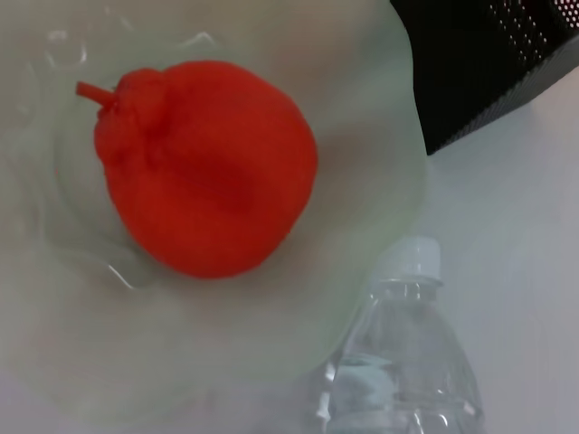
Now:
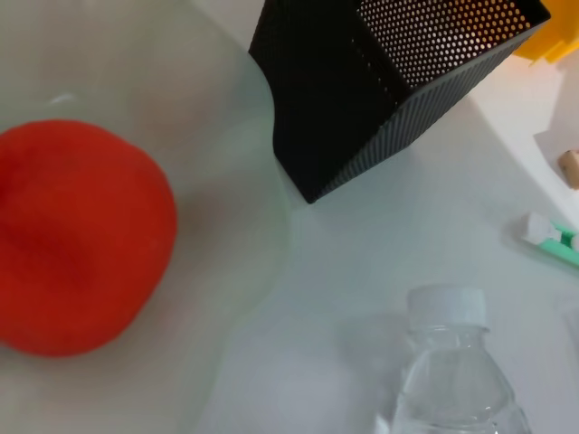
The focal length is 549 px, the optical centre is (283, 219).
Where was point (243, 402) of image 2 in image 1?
[360, 338]
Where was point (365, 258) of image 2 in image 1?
[481, 211]
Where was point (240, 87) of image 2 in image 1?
[378, 34]
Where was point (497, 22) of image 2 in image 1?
out of view
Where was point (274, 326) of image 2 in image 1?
[390, 271]
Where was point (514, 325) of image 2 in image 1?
out of view
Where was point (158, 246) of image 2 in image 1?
[303, 181]
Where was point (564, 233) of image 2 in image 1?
out of view
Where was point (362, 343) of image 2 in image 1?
[475, 293]
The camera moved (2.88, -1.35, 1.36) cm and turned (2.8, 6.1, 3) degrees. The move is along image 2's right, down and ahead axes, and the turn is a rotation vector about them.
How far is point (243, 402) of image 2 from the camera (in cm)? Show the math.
In image 1: (360, 338)
Lens distortion: small
Corrected for the turn = (360, 338) rotated by (-2.8, -6.1, -3) degrees = (308, 362)
Disparity in x = 308 − 243 = 65 px
Pixels from centre = 308 − 283 = 25 px
Depth = (focal length × move right − pixels from centre × move ahead) / disparity = (549 × 2.88 − 25 × 1.36) / 65 = (1581.12 − 34) / 65 = 1547.12 / 65 = 23.8 cm
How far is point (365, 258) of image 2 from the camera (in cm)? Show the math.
In image 1: (481, 211)
Lens distortion: small
Corrected for the turn = (481, 211) rotated by (-2.8, -6.1, -3) degrees = (417, 229)
Disparity in x = 417 − 365 = 52 px
Pixels from centre = 417 − 283 = 134 px
Depth = (focal length × move right − pixels from centre × move ahead) / disparity = (549 × 2.88 − 134 × 1.36) / 52 = (1581.12 − 182.24) / 52 = 1398.88 / 52 = 26.9 cm
